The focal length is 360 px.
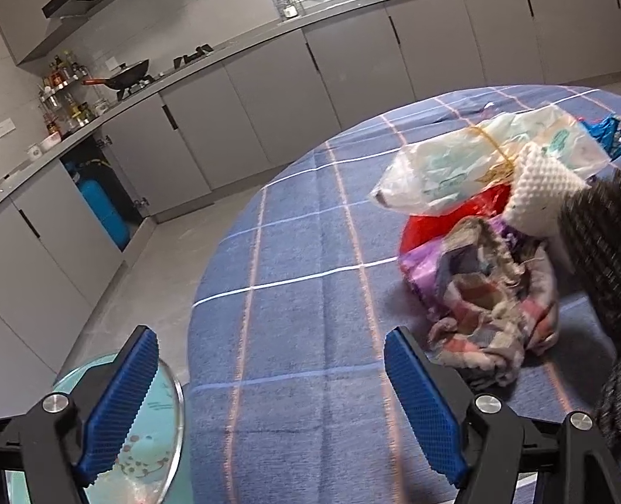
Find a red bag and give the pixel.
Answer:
(439, 223)

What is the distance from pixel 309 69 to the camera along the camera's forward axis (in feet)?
5.34

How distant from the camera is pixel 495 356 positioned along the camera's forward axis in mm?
144

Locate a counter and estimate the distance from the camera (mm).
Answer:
(327,47), 1562 mm

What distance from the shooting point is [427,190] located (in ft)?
0.60

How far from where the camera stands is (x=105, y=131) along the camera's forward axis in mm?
1766

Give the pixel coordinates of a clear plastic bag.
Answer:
(462, 164)

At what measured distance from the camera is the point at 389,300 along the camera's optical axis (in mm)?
241

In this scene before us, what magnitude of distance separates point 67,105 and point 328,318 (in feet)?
8.95

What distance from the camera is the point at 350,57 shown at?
1.59 metres

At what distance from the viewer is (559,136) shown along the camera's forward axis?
0.566 ft

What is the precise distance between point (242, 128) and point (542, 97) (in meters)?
1.64

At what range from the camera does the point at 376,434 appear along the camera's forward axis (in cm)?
16.3

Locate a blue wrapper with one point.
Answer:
[611,135]

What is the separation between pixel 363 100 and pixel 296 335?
173.1 cm

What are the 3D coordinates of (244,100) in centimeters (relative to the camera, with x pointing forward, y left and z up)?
(171.7, 32.8, 77.7)

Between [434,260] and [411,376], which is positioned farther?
[434,260]

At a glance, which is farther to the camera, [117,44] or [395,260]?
[117,44]

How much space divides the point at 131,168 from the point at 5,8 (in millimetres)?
1616

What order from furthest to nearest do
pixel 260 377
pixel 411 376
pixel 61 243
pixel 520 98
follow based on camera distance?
pixel 61 243 → pixel 520 98 → pixel 260 377 → pixel 411 376

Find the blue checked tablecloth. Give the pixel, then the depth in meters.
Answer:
(298, 264), 0.302 meters

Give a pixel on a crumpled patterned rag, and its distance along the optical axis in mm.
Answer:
[491, 311], 160 mm

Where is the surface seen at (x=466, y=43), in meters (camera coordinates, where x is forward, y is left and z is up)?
(1.522, -0.840, 1.053)
